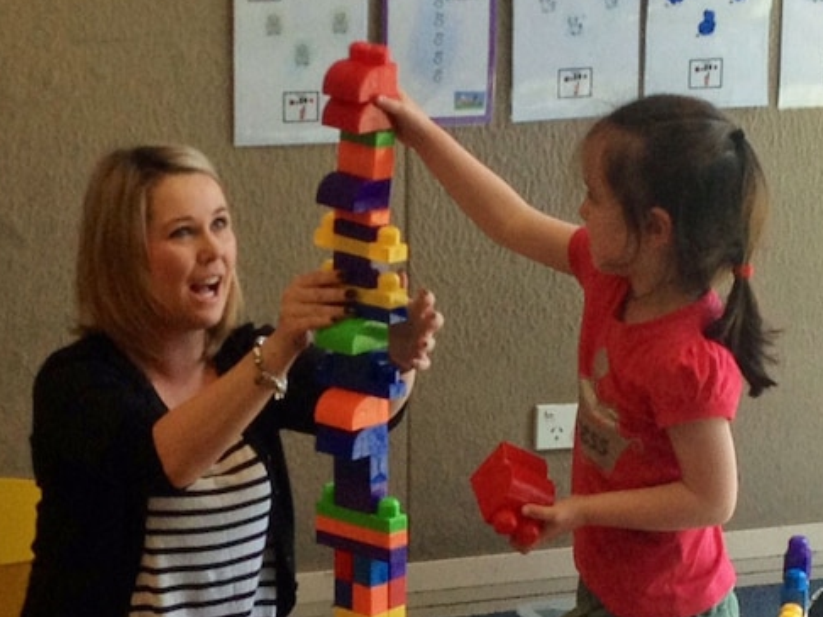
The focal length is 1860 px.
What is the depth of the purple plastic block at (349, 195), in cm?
198.2
